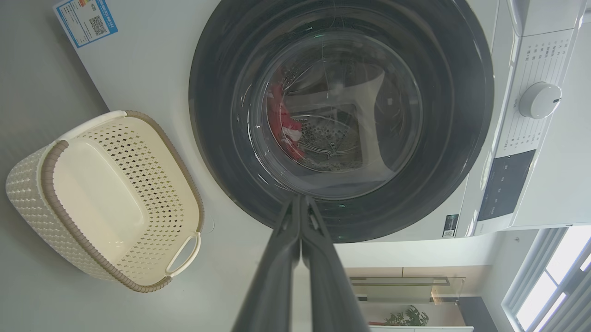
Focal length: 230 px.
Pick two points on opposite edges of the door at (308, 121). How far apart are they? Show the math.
Real size ≈ 41.9 cm
Edge pixels: (191, 121), (489, 121)
Apparent size = 489 − 191 = 298 px
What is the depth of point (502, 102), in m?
0.307
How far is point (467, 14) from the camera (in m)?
0.245
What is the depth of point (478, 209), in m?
0.419
